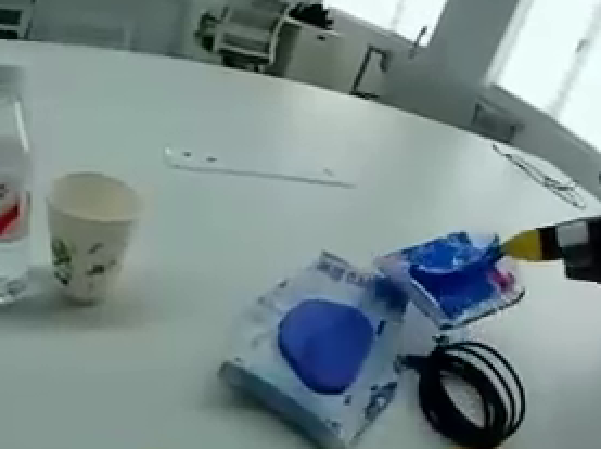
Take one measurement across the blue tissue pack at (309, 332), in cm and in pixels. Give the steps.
True size ≈ 13.5 cm
Edge pixels: (261, 297), (394, 394)
Size in the image = √((394 − 261)² + (394 − 297)²) = 165 px
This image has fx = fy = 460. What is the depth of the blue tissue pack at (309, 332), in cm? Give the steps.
Depth = focal length × true size / size in the image = 460 × 13.5 / 165 = 37.6 cm
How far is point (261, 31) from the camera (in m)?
3.15
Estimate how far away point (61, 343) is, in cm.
28.5
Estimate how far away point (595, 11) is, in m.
2.02
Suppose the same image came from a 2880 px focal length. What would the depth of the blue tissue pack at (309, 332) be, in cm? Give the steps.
Depth = focal length × true size / size in the image = 2880 × 13.5 / 165 = 235.6 cm
